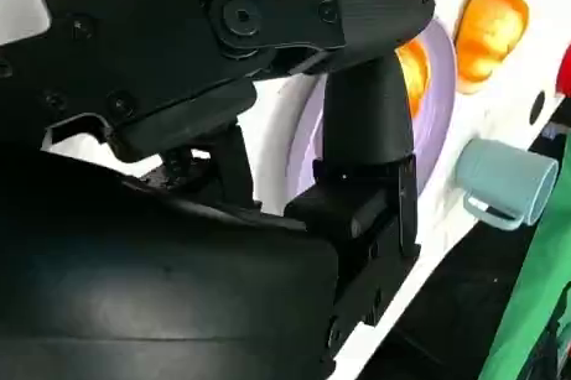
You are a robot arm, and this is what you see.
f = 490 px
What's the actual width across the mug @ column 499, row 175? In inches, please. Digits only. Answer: 4.5
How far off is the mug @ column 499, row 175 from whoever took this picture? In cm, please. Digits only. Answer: 54.8
